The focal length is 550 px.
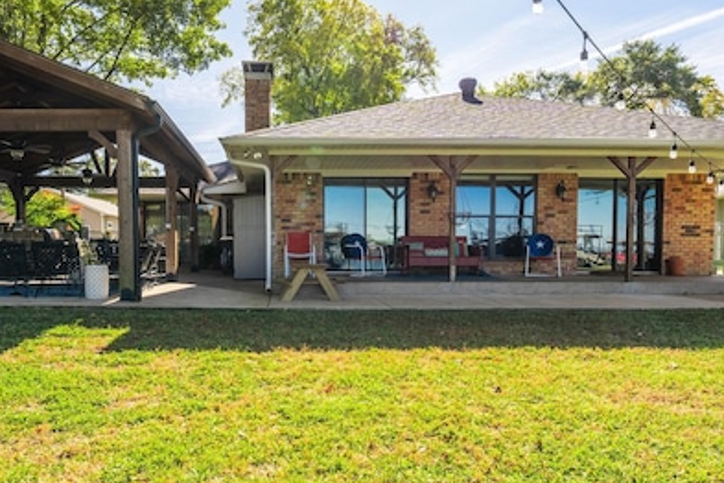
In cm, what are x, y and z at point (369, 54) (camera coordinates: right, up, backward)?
(20, 888, -2736)

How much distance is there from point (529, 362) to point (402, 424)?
6.79 ft

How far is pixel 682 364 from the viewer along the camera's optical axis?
5.17m

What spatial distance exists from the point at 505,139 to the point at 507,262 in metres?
3.67

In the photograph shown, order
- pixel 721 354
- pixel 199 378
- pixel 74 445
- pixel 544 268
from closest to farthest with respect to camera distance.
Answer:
pixel 74 445 → pixel 199 378 → pixel 721 354 → pixel 544 268

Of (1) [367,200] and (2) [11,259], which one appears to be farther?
(1) [367,200]

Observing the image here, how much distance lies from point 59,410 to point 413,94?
2912cm

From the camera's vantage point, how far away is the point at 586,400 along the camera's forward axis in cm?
397

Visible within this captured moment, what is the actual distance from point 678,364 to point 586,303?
3782 mm

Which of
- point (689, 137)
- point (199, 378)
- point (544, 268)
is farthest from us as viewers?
point (544, 268)

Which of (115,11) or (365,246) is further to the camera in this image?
(115,11)

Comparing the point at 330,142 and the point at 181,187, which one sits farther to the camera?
the point at 181,187

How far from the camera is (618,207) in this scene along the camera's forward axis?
13204 millimetres

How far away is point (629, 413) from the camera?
3.73 meters

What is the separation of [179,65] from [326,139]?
11049 mm

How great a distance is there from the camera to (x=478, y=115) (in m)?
11.3

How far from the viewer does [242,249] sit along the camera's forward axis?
13.0 metres

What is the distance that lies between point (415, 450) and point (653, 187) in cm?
1223

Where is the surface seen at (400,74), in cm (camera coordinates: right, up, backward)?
(173, 815, -2833)

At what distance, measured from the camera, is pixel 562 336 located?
622cm

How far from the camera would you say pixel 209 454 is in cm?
273

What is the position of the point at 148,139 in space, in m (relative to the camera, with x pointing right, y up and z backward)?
(-3.80, 1.81, -9.51)

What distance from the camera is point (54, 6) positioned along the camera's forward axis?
47.3ft
